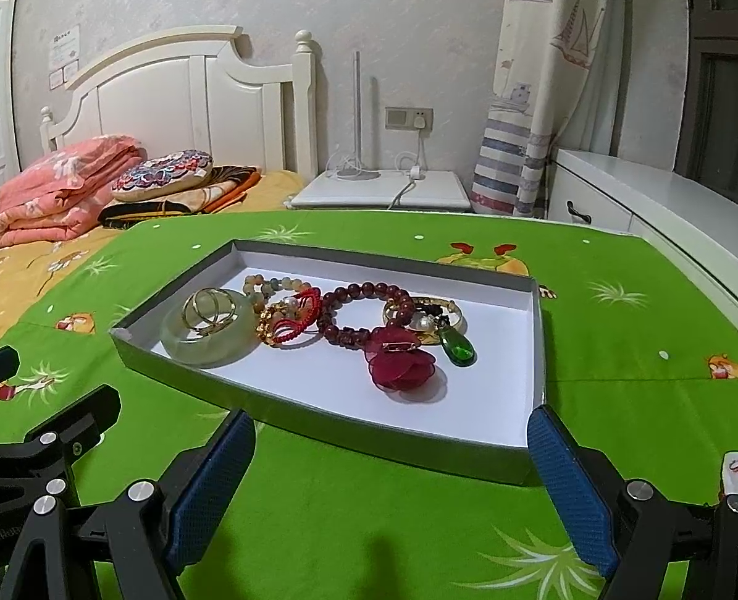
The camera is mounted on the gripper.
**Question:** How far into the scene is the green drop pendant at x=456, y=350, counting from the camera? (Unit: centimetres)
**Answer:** 25 cm

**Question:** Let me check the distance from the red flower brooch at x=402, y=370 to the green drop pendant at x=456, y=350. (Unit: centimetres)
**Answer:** 5 cm

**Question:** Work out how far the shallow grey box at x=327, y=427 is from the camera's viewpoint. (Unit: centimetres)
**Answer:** 19 cm

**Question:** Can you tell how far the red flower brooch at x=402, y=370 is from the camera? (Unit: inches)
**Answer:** 9 in

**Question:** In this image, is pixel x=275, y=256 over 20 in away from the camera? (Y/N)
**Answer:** N

